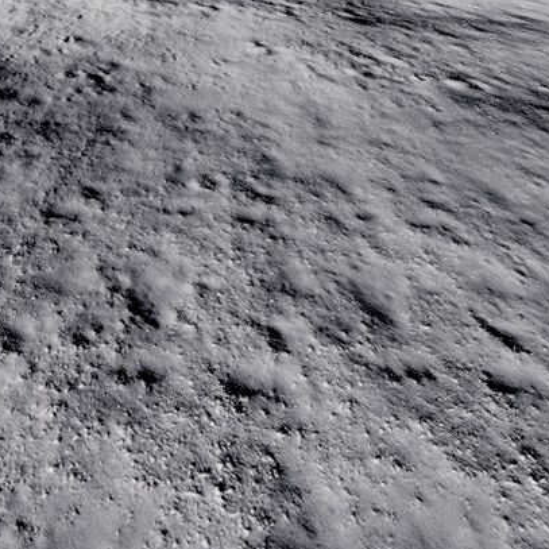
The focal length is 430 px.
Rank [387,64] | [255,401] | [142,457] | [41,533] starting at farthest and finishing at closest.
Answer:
[387,64] > [255,401] > [142,457] > [41,533]

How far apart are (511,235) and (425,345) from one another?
4377mm

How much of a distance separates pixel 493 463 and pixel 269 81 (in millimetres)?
14448

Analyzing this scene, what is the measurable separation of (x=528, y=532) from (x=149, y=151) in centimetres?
1087

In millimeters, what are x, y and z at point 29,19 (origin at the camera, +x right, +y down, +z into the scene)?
(-12016, -12484, 19832)

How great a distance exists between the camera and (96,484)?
18.8 ft

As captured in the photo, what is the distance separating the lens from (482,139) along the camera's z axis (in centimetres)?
1359

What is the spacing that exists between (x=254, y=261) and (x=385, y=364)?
10.4 feet

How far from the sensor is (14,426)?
614cm

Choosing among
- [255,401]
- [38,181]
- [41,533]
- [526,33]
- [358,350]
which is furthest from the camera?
[526,33]

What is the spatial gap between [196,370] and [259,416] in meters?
1.21

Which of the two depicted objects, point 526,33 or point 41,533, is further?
point 526,33

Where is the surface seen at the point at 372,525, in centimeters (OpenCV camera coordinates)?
(119, 293, 560)

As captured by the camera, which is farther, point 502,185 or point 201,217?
point 502,185

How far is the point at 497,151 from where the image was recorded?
13.0m

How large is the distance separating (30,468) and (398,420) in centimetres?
487

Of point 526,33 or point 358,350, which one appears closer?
point 358,350

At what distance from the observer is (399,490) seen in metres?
5.89

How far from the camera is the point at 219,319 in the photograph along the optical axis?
25.0ft

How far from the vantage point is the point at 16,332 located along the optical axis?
7173 mm

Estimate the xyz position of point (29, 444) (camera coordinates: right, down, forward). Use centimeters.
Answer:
(-314, 213, 600)

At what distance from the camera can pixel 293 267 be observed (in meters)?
8.65

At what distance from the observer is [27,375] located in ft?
21.9
